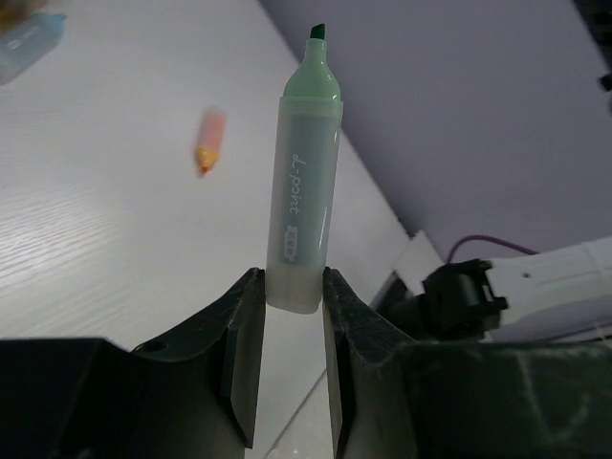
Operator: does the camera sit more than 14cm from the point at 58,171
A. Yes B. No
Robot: A. Yes
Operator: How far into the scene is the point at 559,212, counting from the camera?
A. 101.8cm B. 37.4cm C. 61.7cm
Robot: C. 61.7cm
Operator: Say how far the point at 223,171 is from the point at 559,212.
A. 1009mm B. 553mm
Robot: B. 553mm
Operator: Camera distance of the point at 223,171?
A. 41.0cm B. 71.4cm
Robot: A. 41.0cm
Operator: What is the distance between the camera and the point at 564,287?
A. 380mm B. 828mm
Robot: A. 380mm
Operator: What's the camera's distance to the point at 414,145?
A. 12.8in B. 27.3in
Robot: B. 27.3in
